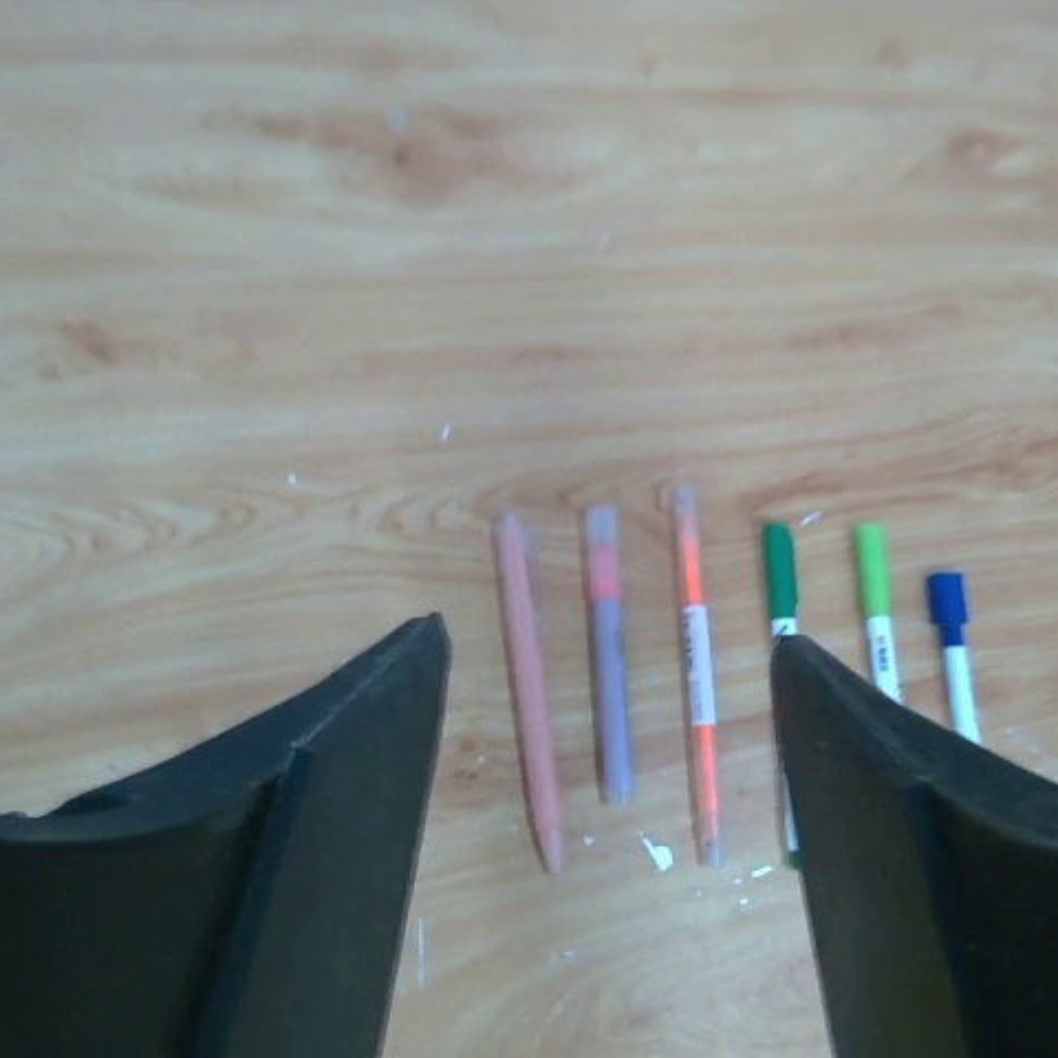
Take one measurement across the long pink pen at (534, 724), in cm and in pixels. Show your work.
True size ~ 14.2 cm
Endpoints: (507, 511), (553, 874)
Size in the image = sqrt((553 - 507)**2 + (874 - 511)**2) = 366 px
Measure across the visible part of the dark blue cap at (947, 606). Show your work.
True size ~ 3.2 cm
Endpoints: (944, 571), (952, 643)
Size in the image = sqrt((952 - 944)**2 + (643 - 571)**2) = 72 px
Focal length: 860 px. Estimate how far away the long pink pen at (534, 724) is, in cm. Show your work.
Distance = focal length * true size / size in the image = 860 * 14.2 / 366 = 33.4 cm
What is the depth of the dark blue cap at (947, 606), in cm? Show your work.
Distance = focal length * true size / size in the image = 860 * 3.2 / 72 = 38.2 cm
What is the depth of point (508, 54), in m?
0.432
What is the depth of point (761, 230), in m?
0.432
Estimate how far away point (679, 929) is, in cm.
32.5
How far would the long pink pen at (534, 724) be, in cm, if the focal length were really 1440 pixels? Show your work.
Distance = focal length * true size / size in the image = 1440 * 14.2 / 366 = 55.9 cm
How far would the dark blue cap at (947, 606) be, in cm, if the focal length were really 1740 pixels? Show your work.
Distance = focal length * true size / size in the image = 1740 * 3.2 / 72 = 77.3 cm
